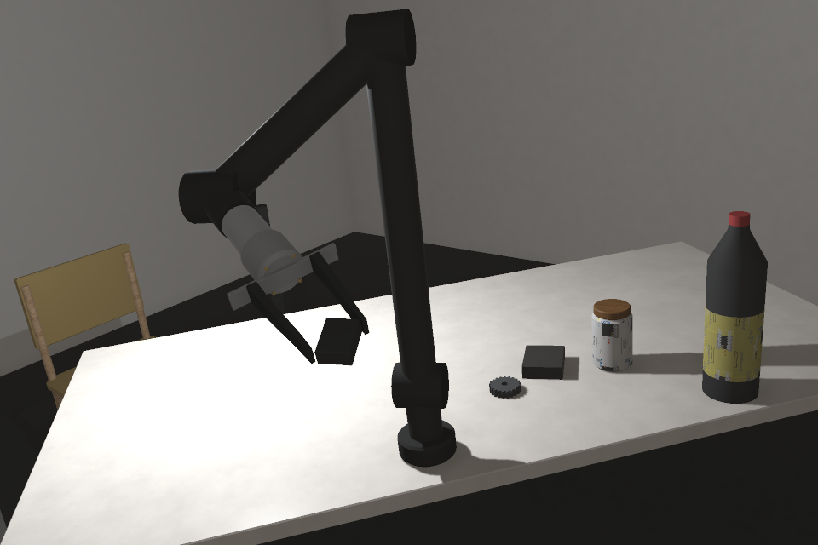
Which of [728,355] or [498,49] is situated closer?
[728,355]

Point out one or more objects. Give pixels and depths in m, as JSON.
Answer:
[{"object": "block", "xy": [338, 341], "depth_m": 0.735}, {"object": "bottle", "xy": [734, 314], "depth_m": 1.150}]

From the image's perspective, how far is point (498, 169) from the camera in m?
4.566

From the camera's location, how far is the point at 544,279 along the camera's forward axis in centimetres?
180.0

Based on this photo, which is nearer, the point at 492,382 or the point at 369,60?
the point at 369,60

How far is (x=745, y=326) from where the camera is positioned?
1.154 meters

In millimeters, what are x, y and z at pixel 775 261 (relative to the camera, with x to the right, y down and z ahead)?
(1828, -53, 3654)

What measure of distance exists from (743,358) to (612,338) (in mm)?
221

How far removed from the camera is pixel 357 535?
7.789 feet

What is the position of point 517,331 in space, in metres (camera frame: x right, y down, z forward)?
(0.228, 0.124, 1.541)

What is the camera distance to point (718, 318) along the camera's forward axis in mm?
1168

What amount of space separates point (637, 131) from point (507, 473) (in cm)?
317.1

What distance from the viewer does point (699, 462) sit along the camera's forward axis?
254.5 centimetres

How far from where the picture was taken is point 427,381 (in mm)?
1088

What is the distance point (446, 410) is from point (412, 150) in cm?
50.0

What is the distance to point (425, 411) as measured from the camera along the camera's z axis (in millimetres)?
1110

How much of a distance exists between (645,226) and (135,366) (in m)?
3.150

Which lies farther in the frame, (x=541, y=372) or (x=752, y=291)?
(x=541, y=372)
